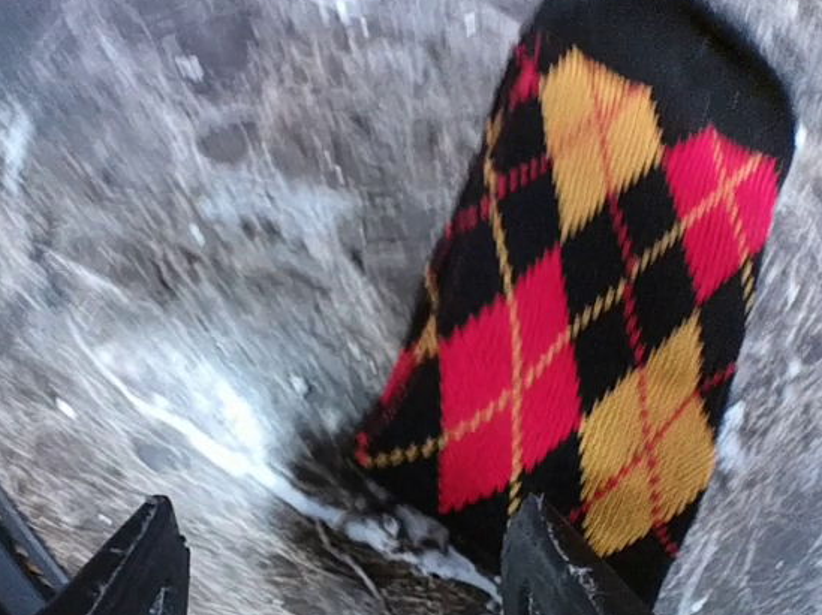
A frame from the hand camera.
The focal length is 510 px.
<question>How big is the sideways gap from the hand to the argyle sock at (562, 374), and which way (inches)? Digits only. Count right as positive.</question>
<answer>+1.7</answer>
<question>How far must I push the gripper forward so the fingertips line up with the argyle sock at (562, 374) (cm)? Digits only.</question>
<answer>3.0</answer>
